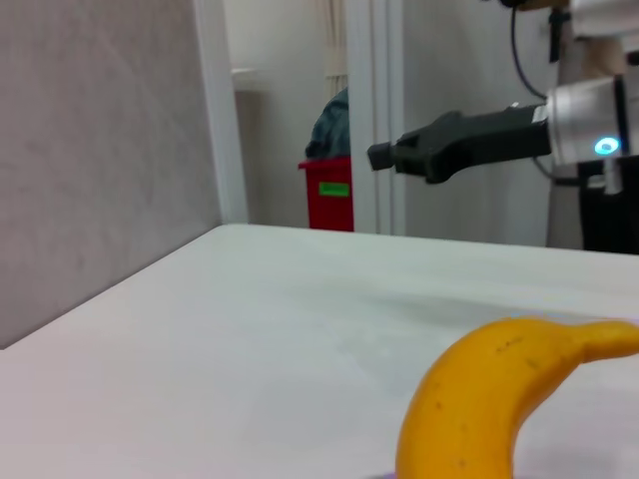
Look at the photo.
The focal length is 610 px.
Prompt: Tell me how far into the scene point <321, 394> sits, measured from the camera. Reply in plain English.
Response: I'd estimate 18.6in.

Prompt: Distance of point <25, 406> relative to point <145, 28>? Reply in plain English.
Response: They're about 19.0in apart.

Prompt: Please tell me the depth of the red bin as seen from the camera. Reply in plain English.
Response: Roughly 67.4in.

